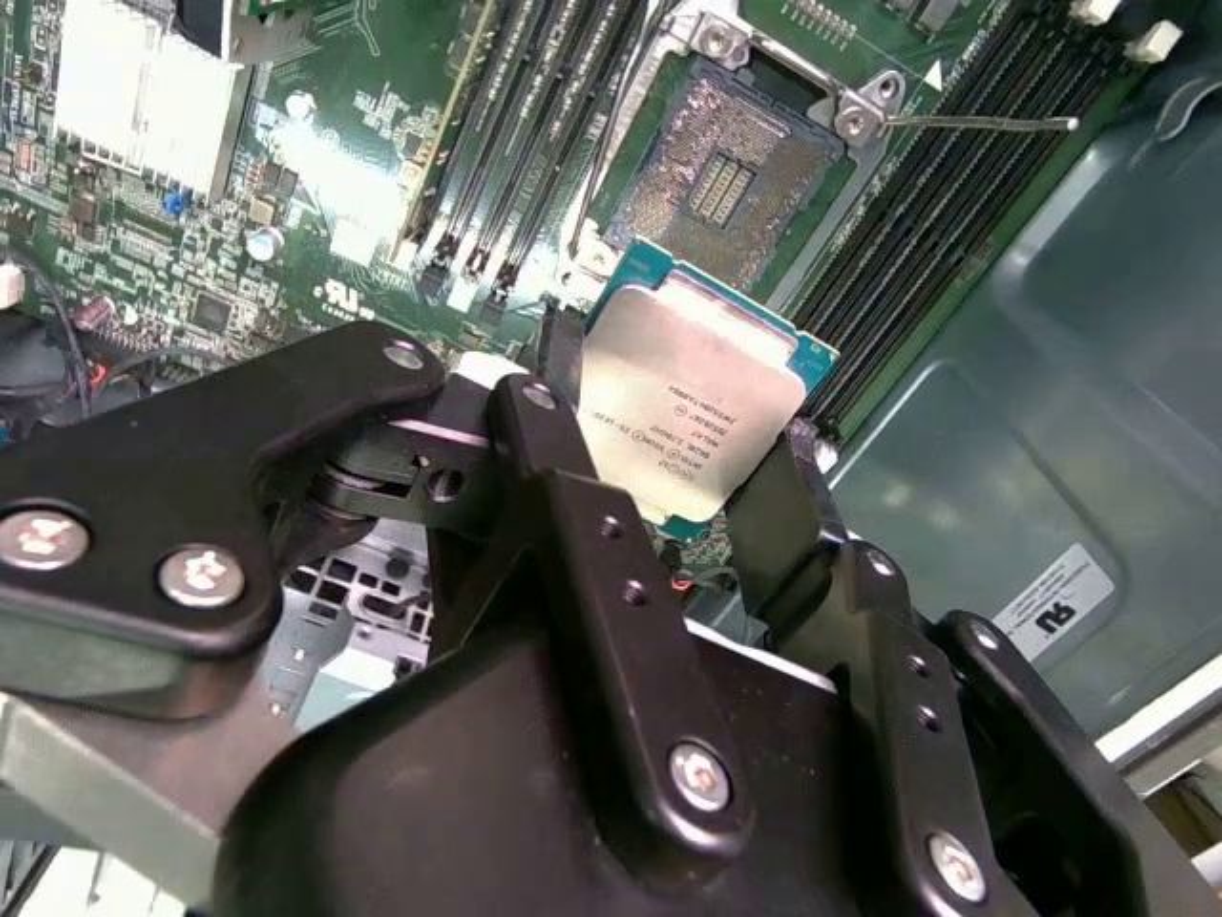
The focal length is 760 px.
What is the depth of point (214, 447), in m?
0.073
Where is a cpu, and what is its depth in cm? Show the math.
Position in the image: (697, 394)
Endpoints: (583, 340), (767, 450)
Size in pixels = √((767 - 583)² + (450 - 340)²) = 214 px
Real size ≈ 4.2 cm
Distance from the camera = focal length × real size / size in pixels = 760 × 4.2 / 214 = 14.9 cm
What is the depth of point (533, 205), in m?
0.232
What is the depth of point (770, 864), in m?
0.067
